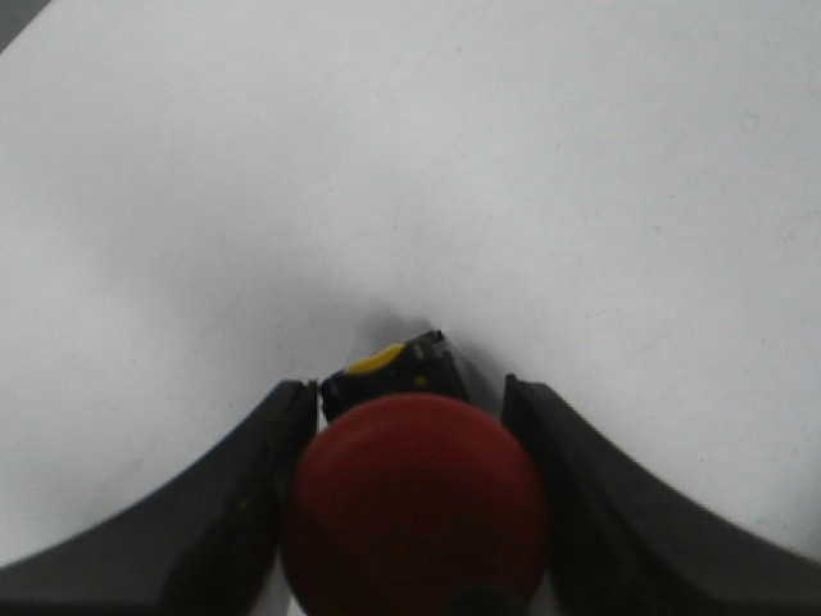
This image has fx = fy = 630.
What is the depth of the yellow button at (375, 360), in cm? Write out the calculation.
Real size ≈ 1.3 cm
Edge pixels: (345, 374), (403, 348)
Size in pixels = √((403 − 345)² + (374 − 348)²) = 64 px
Distance from the camera = focal length × real size ÷ size in pixels = 630 × 1.3 ÷ 64 = 12.8 cm
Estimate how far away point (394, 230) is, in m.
0.164
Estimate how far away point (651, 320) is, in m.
0.167
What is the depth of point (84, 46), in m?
0.159
